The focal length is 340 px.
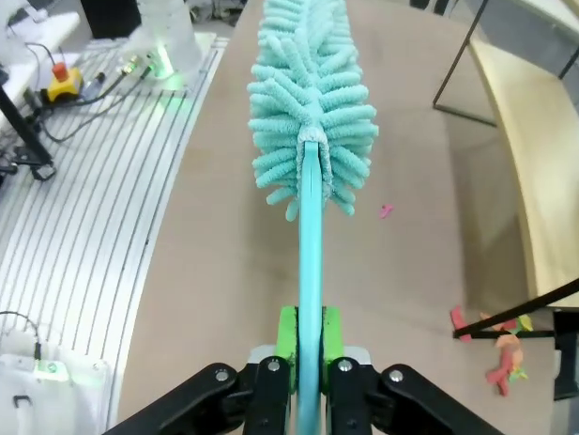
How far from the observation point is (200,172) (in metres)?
0.463

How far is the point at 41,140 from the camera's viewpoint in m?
0.638

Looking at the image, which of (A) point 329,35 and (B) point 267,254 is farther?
(B) point 267,254

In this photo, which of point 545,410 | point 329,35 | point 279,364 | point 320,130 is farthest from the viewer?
point 545,410

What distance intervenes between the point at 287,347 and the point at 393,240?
1.153 feet

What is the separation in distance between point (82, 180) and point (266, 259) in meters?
0.455

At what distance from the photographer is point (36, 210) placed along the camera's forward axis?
563mm

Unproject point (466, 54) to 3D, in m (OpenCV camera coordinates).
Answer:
(0.417, -0.386, 0.658)

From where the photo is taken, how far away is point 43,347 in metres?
0.446

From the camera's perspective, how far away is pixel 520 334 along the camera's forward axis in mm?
381

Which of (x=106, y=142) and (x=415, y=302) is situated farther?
(x=106, y=142)

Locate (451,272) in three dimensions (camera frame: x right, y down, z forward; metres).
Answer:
(0.221, 0.074, 0.422)

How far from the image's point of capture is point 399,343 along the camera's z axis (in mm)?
378

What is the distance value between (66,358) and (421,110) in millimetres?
747

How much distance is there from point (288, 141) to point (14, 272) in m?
0.656

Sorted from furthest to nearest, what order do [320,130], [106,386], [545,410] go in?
[106,386] → [545,410] → [320,130]

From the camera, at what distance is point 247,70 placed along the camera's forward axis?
56.2cm

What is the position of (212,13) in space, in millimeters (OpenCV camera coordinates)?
(-523, -1407, 2006)

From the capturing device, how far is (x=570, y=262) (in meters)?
0.261

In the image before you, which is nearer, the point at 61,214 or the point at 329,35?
the point at 329,35

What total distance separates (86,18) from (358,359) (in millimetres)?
2464

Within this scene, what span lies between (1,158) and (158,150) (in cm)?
36.3

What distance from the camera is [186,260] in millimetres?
406
